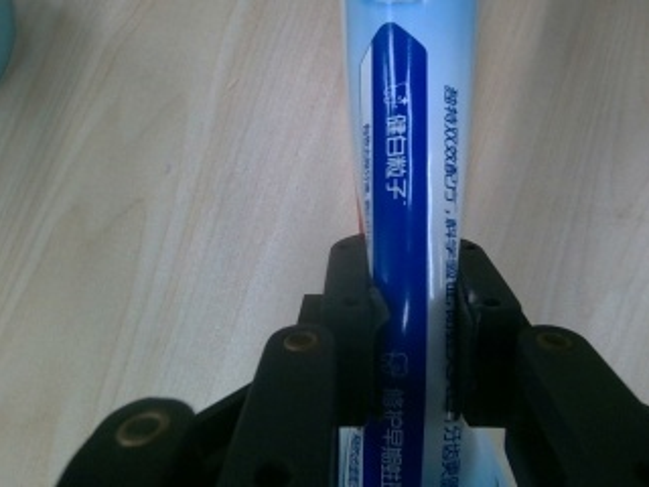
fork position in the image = Can't see any fork
measured depth of the blue toothpaste tube near <408, 130> = 3.1 inches
